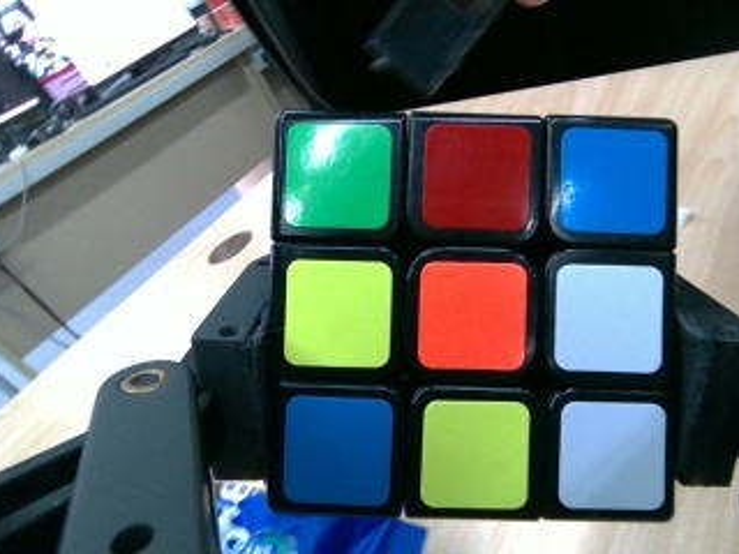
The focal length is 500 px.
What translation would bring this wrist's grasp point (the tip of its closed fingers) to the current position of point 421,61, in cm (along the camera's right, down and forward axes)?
(-0.1, -6.4, 3.2)

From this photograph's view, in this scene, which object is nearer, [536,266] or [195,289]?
[536,266]

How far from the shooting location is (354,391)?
78 mm

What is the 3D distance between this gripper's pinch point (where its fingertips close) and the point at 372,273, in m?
0.04

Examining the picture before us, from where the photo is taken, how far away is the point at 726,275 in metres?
0.22

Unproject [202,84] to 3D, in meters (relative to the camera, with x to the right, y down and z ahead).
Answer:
(-0.557, -0.645, 1.705)

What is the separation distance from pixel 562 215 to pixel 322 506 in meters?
0.06

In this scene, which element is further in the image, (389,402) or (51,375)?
(51,375)

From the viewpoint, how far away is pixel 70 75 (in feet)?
5.88

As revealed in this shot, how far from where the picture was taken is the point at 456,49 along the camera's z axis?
0.472ft

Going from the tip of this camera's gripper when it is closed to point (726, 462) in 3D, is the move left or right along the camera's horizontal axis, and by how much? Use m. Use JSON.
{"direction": "right", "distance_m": 0.038}

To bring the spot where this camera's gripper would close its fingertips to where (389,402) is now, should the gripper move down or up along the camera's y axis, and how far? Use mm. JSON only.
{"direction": "down", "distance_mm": 17}

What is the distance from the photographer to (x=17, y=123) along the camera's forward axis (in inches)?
66.98

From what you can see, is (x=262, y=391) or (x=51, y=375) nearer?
(x=262, y=391)

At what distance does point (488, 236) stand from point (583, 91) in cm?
41.1

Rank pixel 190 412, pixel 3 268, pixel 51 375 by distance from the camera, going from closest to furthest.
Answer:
pixel 190 412
pixel 51 375
pixel 3 268

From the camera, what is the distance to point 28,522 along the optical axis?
6.4 centimetres

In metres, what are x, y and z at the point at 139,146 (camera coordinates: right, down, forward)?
(-0.703, -0.401, 1.577)

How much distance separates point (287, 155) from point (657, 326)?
0.207ft

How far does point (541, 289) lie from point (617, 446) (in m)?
0.03

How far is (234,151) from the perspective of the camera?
1.81 meters

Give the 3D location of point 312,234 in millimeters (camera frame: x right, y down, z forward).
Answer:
(-9, -7, 79)

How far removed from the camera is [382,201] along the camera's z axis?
77 millimetres

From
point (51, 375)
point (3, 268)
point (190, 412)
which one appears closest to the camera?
point (190, 412)

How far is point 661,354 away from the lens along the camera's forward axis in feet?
0.24

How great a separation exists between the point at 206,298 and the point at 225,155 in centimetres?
146.4
